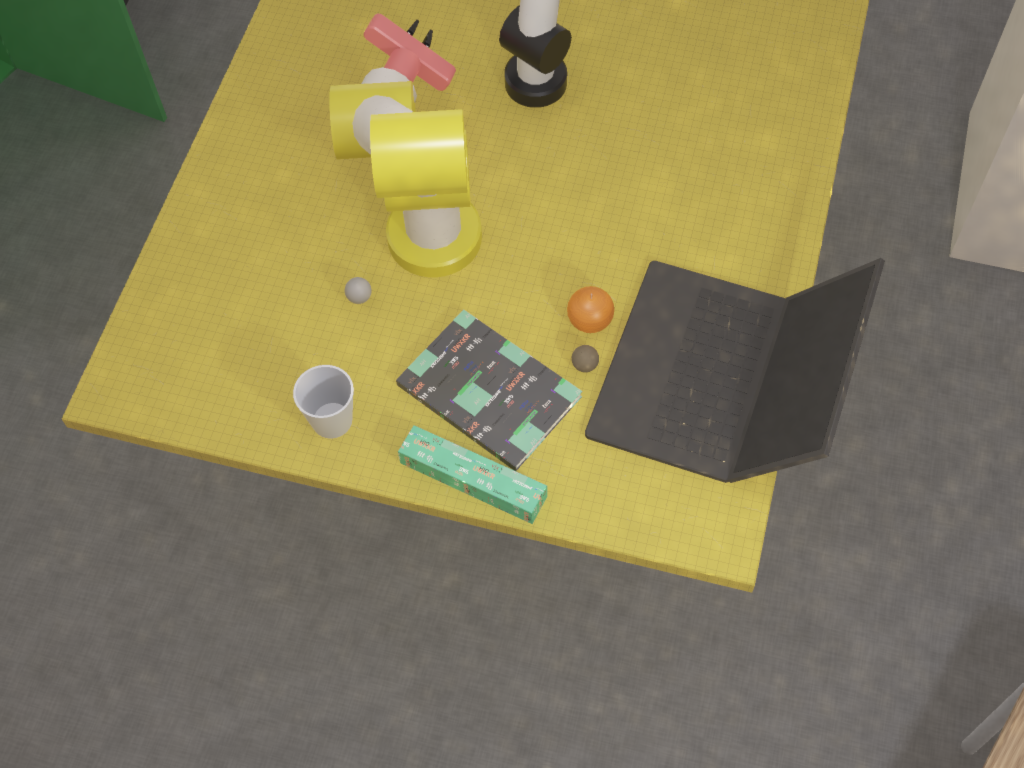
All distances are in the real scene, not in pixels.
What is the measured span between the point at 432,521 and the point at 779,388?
979 mm

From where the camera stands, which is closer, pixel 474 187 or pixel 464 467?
pixel 464 467

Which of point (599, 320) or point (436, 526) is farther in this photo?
point (436, 526)

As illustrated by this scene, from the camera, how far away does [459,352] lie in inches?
78.61

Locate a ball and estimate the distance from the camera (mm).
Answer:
[585,358], 1963 mm

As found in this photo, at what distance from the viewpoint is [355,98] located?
78.97 inches

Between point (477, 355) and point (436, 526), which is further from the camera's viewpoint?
point (436, 526)

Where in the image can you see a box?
(473,474)

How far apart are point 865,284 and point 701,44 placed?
0.62 meters

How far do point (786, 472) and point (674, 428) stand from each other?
860 millimetres

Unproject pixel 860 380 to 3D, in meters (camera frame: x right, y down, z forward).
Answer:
(0.711, -0.007, 2.822)

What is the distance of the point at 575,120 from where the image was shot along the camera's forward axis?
2.22m

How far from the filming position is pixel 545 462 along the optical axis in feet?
6.32

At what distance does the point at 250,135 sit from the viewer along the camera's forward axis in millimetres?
2218

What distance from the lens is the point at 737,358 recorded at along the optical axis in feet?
6.51

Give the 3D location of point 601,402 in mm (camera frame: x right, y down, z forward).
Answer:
(127, 26, 1957)

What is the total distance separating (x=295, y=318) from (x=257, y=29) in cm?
58.1

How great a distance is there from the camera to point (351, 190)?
2.16 metres

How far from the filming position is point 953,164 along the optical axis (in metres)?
3.08
